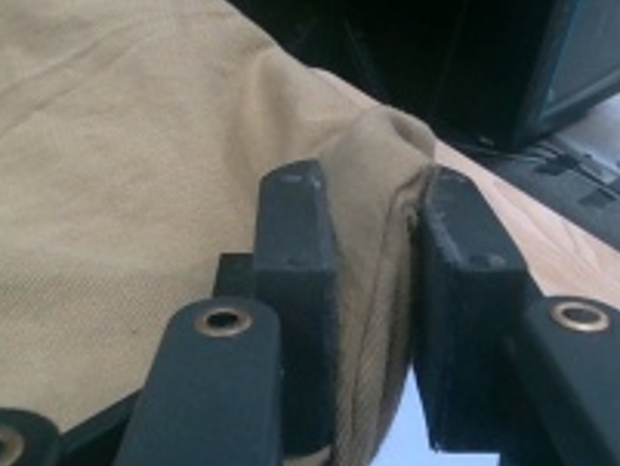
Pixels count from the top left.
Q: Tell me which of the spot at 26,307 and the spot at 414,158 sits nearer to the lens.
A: spot at 414,158
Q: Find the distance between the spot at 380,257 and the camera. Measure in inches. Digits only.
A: 3.7
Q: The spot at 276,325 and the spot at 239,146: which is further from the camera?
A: spot at 239,146
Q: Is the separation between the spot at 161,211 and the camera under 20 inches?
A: yes
